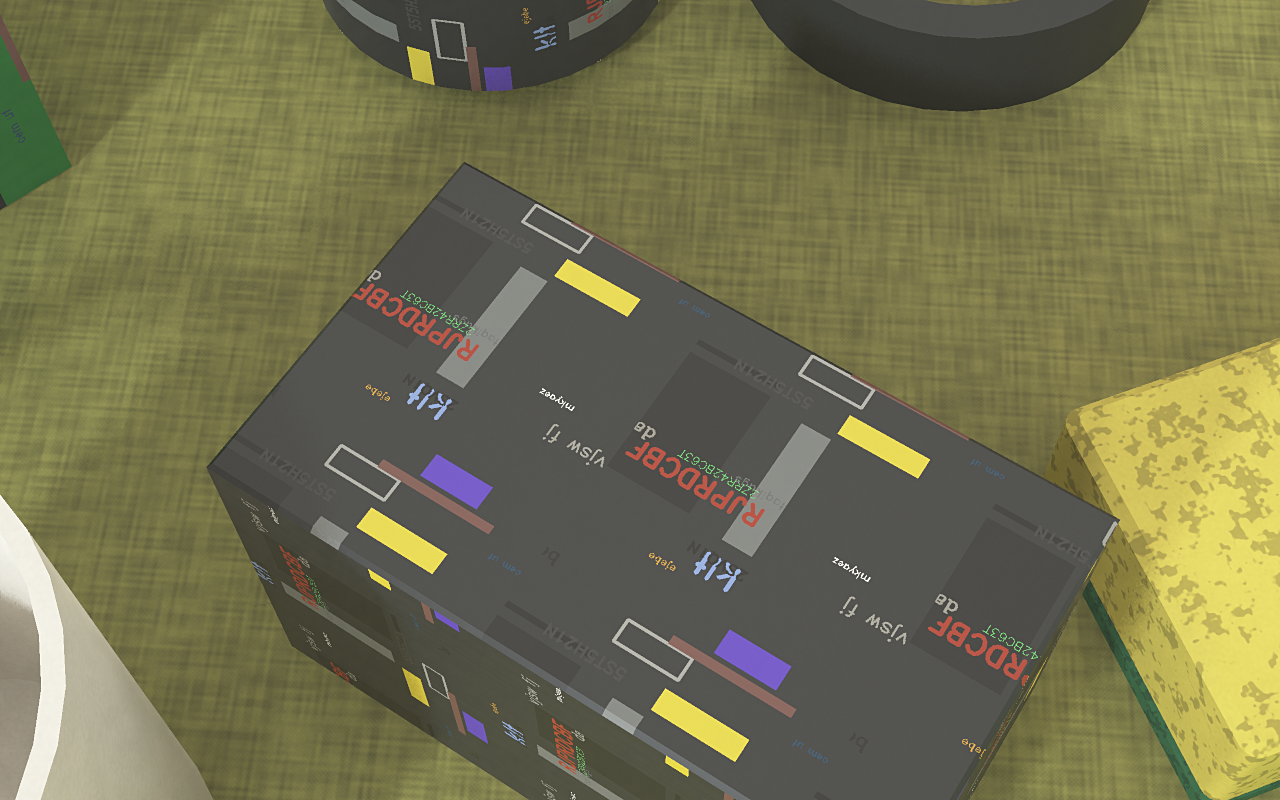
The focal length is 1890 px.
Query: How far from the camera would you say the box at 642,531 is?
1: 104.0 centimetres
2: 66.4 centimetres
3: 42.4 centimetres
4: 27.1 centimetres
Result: 4
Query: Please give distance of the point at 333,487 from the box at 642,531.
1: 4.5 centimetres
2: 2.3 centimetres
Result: 1
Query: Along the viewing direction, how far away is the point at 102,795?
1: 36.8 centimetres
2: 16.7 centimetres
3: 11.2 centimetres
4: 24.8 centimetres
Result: 4
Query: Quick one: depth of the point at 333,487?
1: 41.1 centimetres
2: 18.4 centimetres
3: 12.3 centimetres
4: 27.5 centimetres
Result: 4
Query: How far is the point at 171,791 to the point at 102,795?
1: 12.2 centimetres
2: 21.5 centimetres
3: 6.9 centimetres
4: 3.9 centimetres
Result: 4
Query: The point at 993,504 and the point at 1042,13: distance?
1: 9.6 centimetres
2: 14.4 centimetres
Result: 2
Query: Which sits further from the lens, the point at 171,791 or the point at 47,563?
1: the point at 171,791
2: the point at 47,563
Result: 1
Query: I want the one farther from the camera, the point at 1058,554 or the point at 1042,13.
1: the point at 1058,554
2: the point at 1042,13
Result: 2
